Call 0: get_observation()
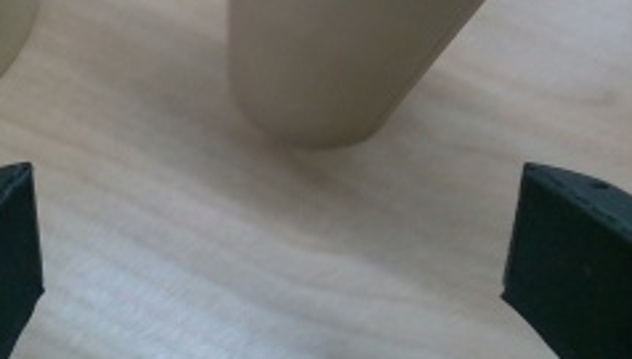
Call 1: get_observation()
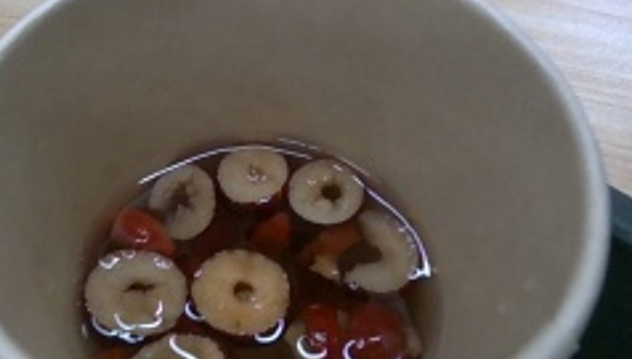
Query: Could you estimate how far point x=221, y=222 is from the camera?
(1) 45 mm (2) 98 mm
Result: (2) 98 mm
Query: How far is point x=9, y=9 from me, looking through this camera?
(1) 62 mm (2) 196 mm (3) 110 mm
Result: (2) 196 mm
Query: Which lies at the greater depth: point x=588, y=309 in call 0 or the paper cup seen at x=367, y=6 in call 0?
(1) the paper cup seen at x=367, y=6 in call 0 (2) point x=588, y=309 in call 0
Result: (1) the paper cup seen at x=367, y=6 in call 0
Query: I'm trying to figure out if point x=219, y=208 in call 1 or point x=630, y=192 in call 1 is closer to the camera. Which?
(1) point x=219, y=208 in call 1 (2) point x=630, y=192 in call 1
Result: (1) point x=219, y=208 in call 1
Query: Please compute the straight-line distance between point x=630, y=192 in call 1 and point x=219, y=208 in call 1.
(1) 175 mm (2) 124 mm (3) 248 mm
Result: (2) 124 mm
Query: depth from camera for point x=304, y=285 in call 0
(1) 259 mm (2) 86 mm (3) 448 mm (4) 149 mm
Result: (4) 149 mm
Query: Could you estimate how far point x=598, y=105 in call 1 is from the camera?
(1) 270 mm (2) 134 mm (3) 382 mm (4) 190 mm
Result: (4) 190 mm
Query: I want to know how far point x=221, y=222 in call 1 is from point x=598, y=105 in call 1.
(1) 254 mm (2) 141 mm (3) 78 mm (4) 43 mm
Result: (2) 141 mm
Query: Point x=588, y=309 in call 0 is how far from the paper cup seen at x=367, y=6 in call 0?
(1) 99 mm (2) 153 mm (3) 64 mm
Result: (3) 64 mm
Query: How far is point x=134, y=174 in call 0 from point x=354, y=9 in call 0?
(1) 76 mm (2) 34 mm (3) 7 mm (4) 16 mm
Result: (1) 76 mm
